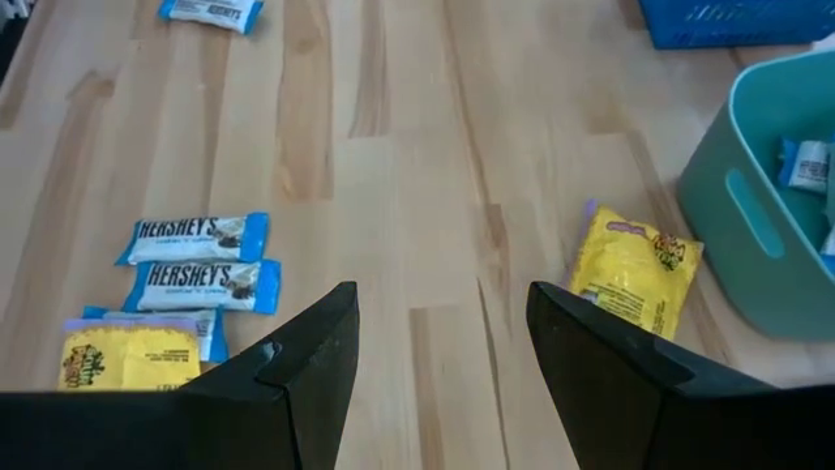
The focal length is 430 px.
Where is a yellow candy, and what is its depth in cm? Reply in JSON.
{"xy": [636, 266], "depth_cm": 23.9}
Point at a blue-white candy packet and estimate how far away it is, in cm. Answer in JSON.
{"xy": [175, 286], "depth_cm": 25.6}
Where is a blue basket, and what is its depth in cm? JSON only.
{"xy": [688, 24], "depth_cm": 30.0}
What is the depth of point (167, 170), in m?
0.304
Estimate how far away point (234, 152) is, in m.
0.308
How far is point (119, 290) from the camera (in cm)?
26.8
